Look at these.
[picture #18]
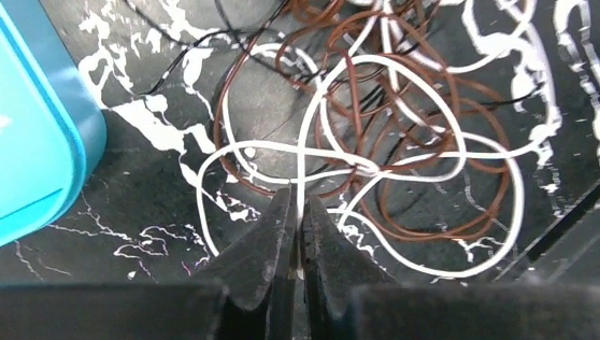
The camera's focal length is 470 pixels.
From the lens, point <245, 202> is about 20.6 cm away.
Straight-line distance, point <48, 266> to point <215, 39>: 11.4 cm.
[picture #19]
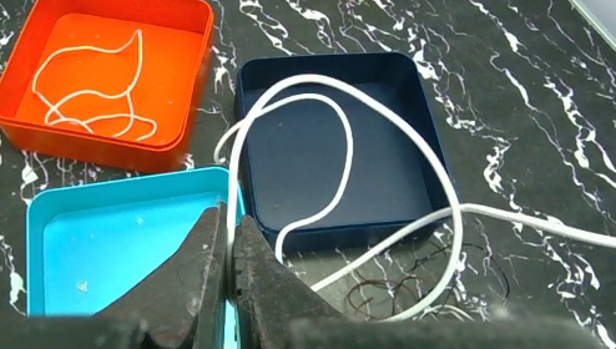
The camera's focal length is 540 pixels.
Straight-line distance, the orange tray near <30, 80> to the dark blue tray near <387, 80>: 38.3 cm.
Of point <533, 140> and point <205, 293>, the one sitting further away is point <533, 140>.
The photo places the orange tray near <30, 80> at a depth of 53.6 cm.
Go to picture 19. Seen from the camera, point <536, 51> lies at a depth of 67.1 cm.
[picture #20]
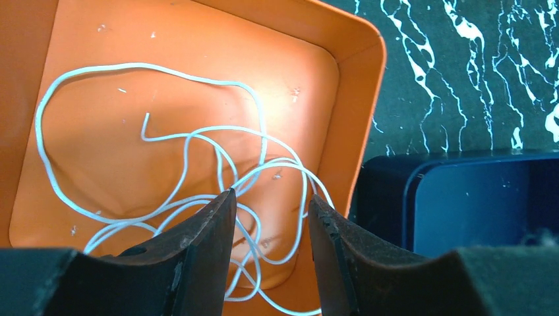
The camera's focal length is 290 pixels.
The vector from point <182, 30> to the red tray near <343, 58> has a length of 11.0 cm.
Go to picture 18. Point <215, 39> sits 18.5 cm from the camera.
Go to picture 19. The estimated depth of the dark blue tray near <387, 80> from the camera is 59.9 cm.
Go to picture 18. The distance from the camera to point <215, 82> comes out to 19.0 cm.
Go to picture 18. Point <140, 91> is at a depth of 18.3 cm.
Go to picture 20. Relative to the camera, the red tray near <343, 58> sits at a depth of 20.0 cm.
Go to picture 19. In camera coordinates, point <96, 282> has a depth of 46.5 cm.
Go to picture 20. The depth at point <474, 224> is 26.0 cm.
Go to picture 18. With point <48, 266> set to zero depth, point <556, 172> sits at 5.9 cm.
